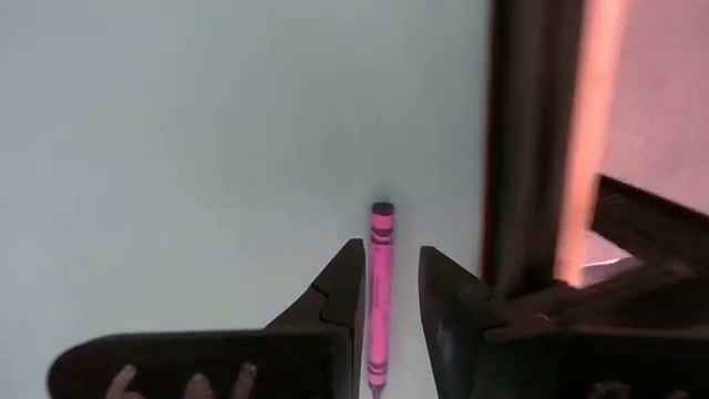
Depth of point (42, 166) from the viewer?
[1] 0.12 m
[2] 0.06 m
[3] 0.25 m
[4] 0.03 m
1
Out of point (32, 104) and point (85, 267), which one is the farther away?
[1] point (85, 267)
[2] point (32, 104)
1
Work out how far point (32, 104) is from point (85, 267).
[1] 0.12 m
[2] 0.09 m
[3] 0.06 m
3
